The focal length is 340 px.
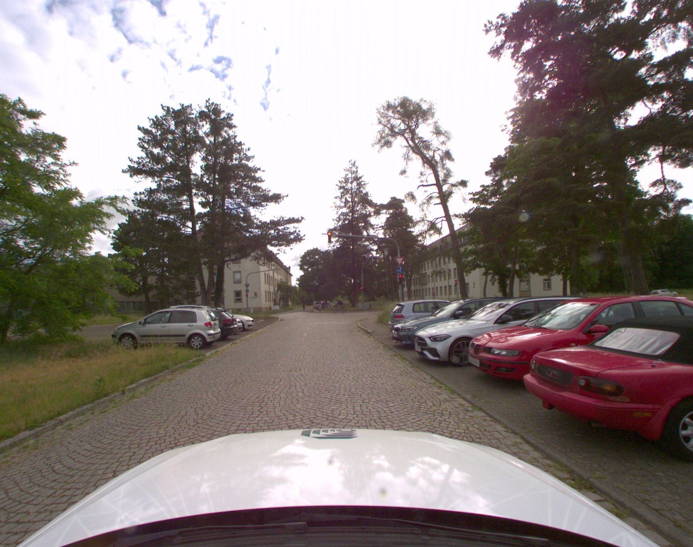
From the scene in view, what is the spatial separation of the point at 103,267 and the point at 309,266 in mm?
60292

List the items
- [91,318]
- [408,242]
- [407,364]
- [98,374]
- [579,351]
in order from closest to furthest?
[579,351] < [98,374] < [407,364] < [91,318] < [408,242]

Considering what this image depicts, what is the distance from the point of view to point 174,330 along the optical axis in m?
11.6

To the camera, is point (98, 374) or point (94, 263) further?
point (94, 263)

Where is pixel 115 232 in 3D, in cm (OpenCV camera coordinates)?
(-921, -161, 1300)

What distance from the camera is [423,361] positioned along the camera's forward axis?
8450 mm

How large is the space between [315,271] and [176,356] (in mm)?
58548

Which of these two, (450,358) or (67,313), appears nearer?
(450,358)

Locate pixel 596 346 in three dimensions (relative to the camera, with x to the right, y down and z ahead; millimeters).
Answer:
(3018, 892, 4263)

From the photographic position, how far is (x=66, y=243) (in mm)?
10106

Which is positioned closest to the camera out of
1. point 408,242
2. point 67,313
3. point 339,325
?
point 67,313

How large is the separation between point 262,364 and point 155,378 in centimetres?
243

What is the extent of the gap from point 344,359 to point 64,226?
30.0 feet

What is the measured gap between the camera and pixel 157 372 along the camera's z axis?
7.57m

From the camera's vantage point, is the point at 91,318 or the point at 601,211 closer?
the point at 91,318

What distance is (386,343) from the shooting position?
12.0 m

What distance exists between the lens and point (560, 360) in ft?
12.6

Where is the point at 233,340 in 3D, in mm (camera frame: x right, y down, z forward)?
(-5208, 3028, 14905)

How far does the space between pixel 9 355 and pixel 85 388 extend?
18.4 ft

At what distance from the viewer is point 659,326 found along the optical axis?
3.89 m

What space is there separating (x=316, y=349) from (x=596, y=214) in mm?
11292

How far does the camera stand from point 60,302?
33.2 feet

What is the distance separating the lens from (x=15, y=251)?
9437mm
